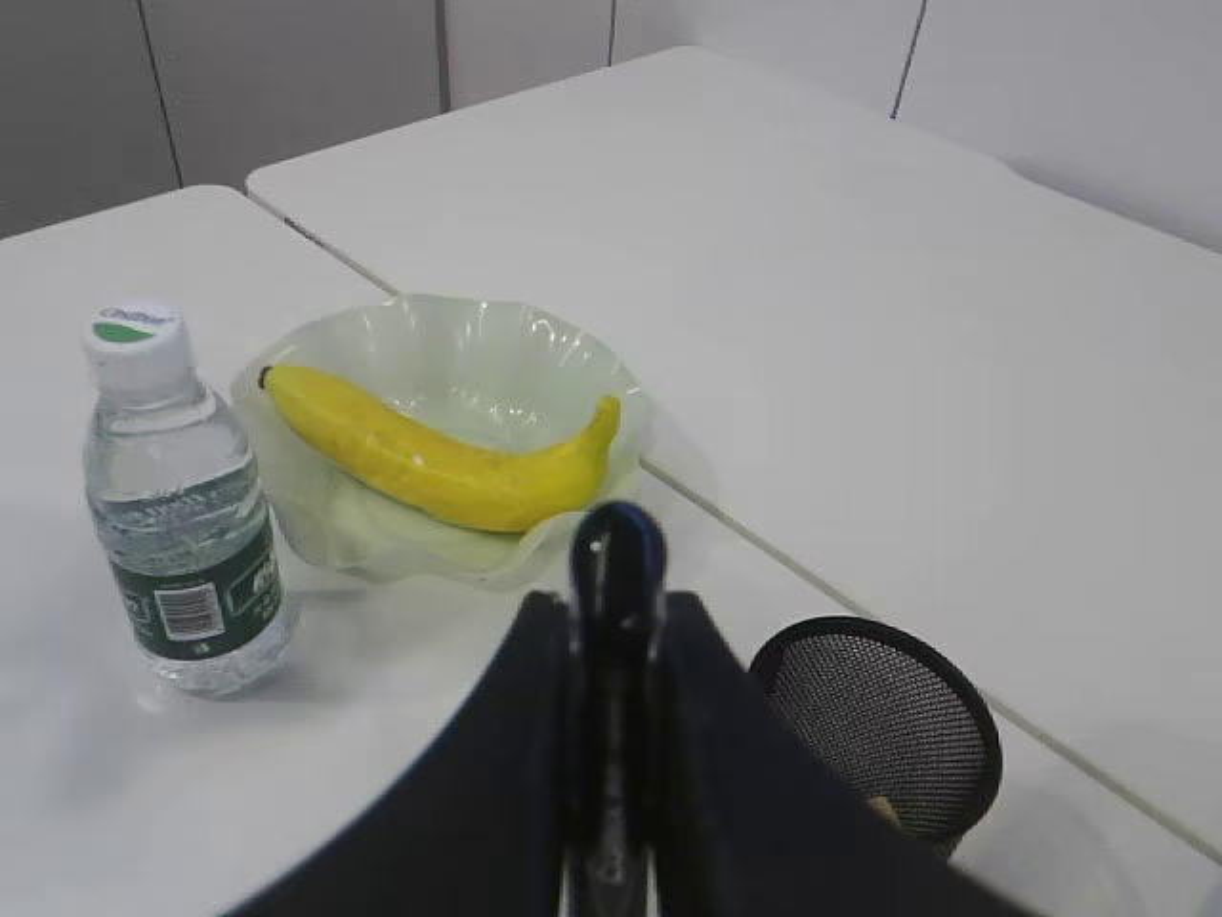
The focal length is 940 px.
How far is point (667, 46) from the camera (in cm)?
118.7
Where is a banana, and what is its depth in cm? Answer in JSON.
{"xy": [468, 486], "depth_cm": 47.3}
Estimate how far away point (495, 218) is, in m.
0.767
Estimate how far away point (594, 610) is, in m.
0.103
